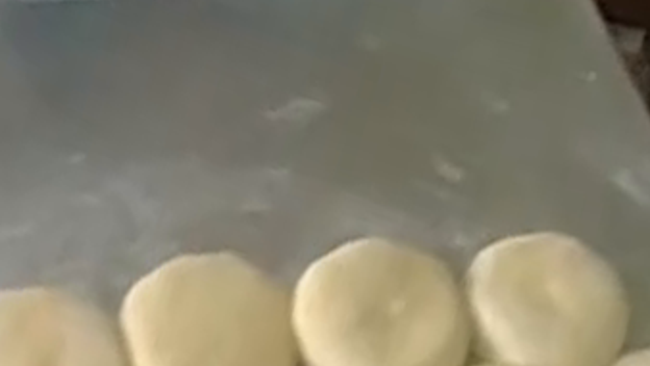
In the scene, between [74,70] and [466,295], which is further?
[74,70]

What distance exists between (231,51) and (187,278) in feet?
0.365

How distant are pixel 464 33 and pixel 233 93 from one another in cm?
9.6

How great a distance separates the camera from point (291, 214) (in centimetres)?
49.6

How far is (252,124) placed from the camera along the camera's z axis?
0.516 meters

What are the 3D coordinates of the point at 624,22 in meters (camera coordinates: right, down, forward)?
(0.232, -0.124, 1.122)

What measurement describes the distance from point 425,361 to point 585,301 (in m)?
0.059

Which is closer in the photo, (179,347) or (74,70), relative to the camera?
(179,347)

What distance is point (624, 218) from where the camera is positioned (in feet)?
1.685

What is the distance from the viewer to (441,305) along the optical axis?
0.464 metres

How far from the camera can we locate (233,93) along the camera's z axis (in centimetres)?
52.1

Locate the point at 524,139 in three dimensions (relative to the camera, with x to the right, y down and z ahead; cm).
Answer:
(7.3, -1.6, 52.8)

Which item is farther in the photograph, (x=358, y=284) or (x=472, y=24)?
(x=472, y=24)

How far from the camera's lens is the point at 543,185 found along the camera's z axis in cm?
51.7

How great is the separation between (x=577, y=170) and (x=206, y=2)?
0.153 metres

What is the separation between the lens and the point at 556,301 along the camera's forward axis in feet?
1.548

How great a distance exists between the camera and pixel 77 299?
1.487ft

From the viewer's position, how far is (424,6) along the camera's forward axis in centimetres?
55.7

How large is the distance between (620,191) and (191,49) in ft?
0.547

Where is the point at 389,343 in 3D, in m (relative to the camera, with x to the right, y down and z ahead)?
(0.021, 0.052, 0.457)
